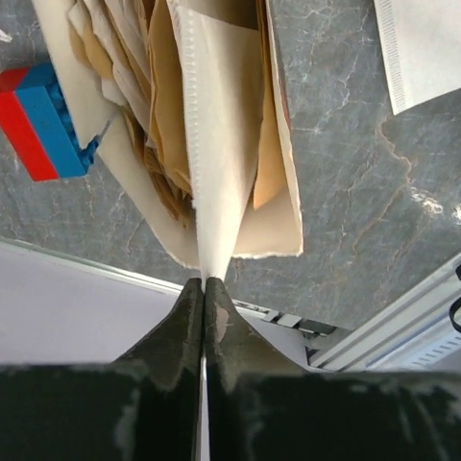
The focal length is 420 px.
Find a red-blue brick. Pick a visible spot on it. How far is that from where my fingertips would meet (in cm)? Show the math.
Where the fingertips would meet: at (204, 284), depth ≈ 14.9 cm
Red-blue brick: at (36, 119), depth ≈ 24.2 cm
Forward = object depth - fingertip depth = 24.2 - 14.9 = 9.3 cm
Right of the fingertips ≈ -9.9 cm
Down from the fingertips ≈ -8.4 cm
Total distance = sqrt(forward^2 + right^2 + down^2) = sqrt(9.3^2 + (-9.9)^2 + (-8.4)^2) = 16.0 cm
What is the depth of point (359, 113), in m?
0.27
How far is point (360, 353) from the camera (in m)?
0.50
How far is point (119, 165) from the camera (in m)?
0.15
